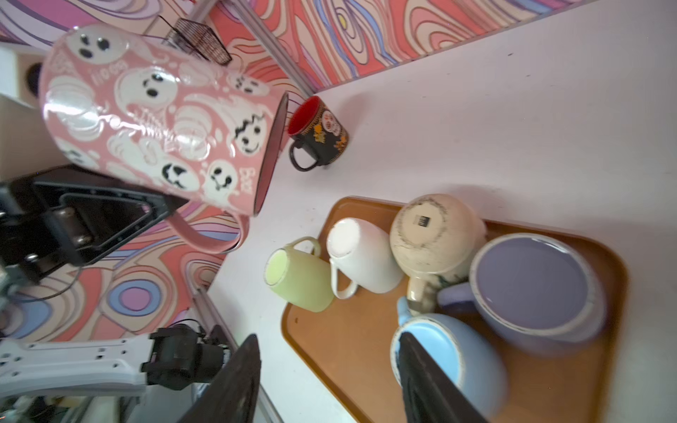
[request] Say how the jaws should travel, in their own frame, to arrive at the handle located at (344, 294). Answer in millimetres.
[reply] right 24 mm; down 182 mm; forward 211 mm
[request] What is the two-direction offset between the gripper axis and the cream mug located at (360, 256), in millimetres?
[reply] right 40 mm; down 91 mm
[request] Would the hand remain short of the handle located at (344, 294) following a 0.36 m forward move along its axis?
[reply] no
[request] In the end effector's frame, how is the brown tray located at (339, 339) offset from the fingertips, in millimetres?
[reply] right 17 mm; down 238 mm; forward 180 mm
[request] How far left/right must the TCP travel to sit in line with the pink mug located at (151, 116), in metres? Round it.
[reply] left 0.09 m
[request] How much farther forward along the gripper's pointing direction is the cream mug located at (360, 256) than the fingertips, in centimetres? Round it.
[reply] 18 cm
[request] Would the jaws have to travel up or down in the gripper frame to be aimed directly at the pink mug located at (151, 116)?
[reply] up
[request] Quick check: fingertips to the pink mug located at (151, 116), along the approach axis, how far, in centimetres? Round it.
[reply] 7 cm
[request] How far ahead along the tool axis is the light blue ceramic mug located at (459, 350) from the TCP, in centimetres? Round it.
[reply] 6 cm
